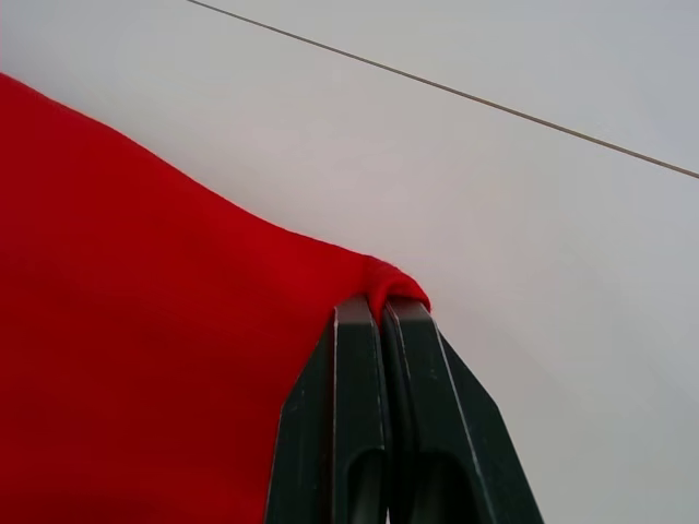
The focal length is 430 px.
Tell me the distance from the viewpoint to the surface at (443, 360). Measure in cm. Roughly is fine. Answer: About 7 cm.
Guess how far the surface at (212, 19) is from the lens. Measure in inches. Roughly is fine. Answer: Close to 9 in.
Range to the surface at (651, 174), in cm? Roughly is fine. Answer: It's about 16 cm away.
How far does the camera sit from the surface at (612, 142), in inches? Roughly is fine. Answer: The camera is 7 in from the surface at (612, 142).
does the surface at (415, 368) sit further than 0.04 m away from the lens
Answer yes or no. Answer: yes
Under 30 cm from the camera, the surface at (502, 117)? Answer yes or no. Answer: yes
